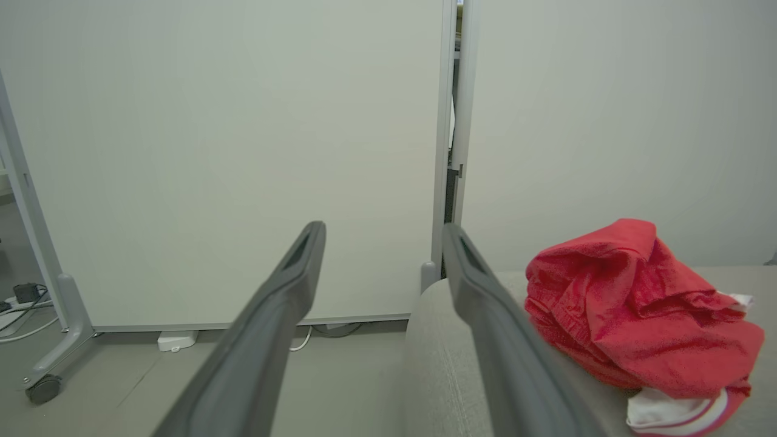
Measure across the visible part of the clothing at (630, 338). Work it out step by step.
Real span ~ 12.5 cm
Edges: (592, 375), (697, 274)
Span in pixels = sqrt((697 - 592)**2 + (375 - 274)**2) = 146 px
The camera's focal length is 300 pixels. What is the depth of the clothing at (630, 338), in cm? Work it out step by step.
Depth = focal length * real span / span in pixels = 300 * 12.5 / 146 = 25.7 cm
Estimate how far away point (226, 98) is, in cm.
63.2
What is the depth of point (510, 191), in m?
0.741
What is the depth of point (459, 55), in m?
0.638
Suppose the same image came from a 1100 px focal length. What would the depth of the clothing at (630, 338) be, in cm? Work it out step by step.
Depth = focal length * real span / span in pixels = 1100 * 12.5 / 146 = 94.2 cm
